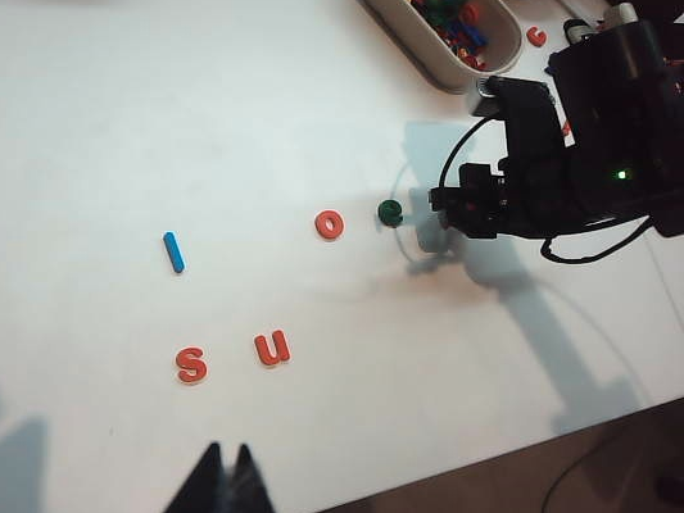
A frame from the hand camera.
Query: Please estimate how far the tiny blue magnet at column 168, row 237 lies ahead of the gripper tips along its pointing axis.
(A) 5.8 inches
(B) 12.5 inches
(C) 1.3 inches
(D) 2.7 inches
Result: B
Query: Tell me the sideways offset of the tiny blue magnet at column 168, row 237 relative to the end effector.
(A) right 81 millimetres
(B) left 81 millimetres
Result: B
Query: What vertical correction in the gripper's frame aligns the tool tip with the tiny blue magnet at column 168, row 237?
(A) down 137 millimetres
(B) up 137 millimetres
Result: A
